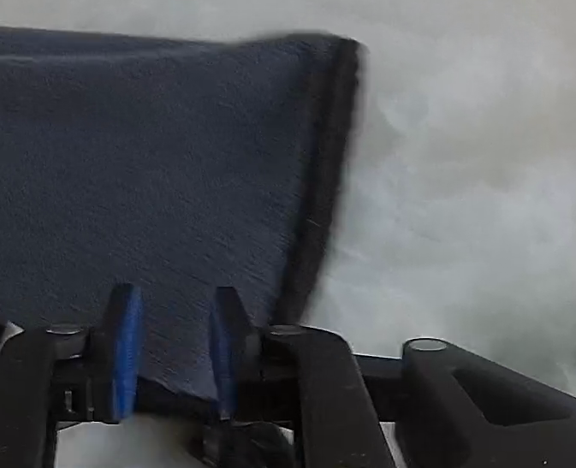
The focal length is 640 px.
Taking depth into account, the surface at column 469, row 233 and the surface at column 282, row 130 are 0.07 m apart.
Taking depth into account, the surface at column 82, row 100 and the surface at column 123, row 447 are 0.12 m apart.
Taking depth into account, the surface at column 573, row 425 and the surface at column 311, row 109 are 0.16 m apart.
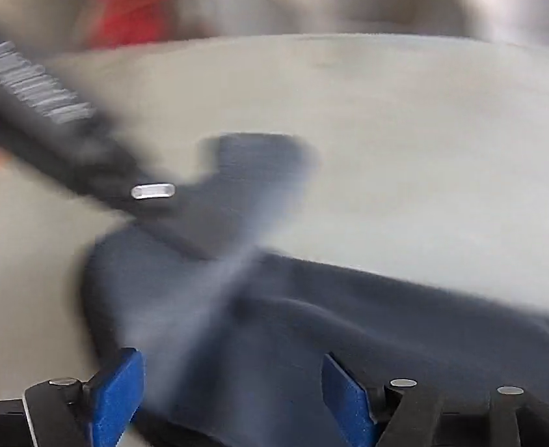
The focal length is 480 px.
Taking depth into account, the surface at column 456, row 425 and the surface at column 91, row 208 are 0.42 m apart.
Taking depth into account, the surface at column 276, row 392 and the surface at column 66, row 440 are 0.16 m apart.
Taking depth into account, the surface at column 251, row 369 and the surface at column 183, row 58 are 0.68 m apart.
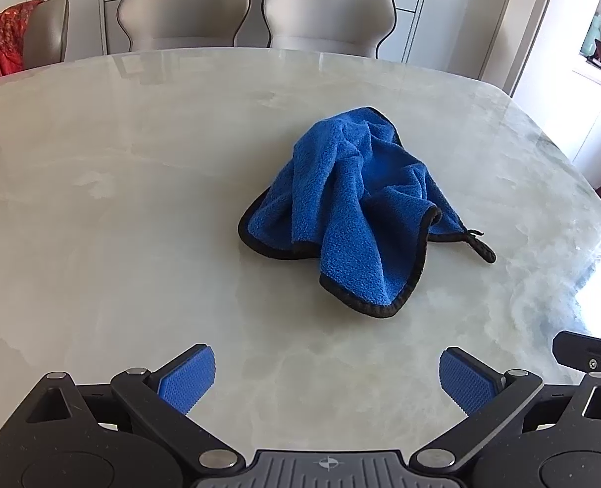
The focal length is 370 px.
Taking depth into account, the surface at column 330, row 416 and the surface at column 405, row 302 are 0.12 m apart.
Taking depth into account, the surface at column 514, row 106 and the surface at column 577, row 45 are 0.91 m apart.
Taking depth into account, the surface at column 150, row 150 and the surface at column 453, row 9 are 1.43 m apart.
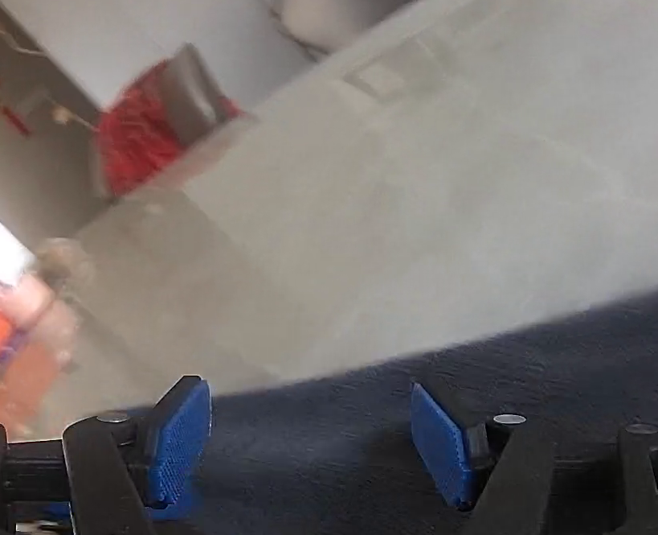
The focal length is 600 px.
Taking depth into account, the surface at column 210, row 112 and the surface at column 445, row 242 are 1.03 m apart.
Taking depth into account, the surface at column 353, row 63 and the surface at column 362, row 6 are 0.67 m apart.
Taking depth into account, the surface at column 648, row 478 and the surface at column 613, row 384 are 0.05 m apart.
